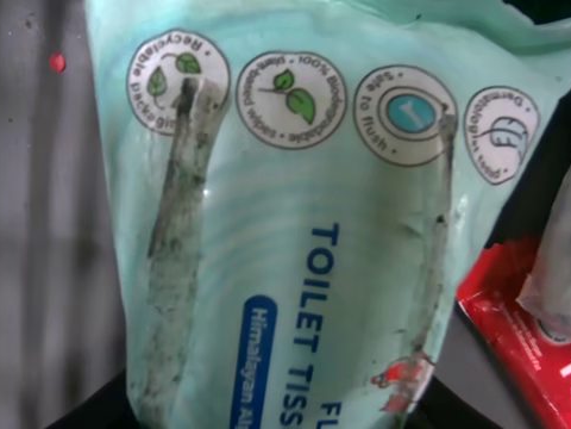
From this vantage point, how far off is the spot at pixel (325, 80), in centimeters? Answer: 6.0 centimeters
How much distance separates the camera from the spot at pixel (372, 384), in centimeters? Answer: 6.3 centimeters
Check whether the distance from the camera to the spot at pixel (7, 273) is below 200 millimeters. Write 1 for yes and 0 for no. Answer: 1
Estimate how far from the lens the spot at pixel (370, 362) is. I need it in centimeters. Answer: 6.2 centimeters
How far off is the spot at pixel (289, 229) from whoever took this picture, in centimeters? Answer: 6.0 centimeters
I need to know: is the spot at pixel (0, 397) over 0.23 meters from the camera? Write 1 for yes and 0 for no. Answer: 0
